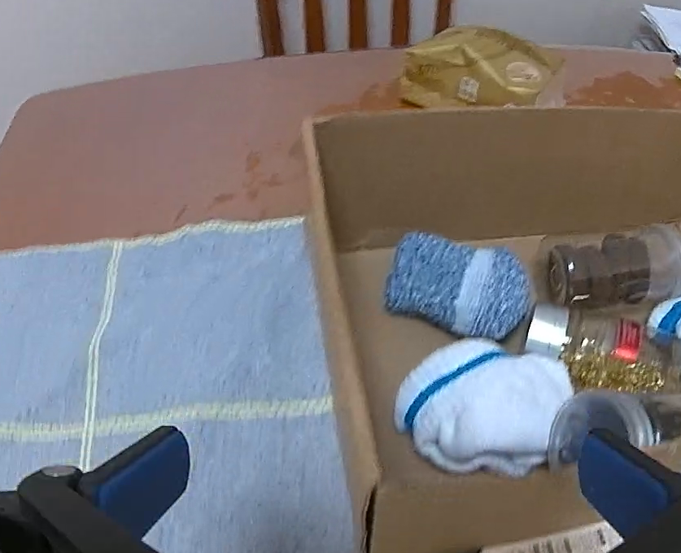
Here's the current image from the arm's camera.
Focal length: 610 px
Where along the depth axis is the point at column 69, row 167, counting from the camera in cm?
47.3 centimetres
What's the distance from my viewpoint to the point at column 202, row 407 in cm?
31.0 centimetres
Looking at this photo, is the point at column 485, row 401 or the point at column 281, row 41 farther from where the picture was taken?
the point at column 281, row 41
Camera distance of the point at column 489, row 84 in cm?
47.3 centimetres
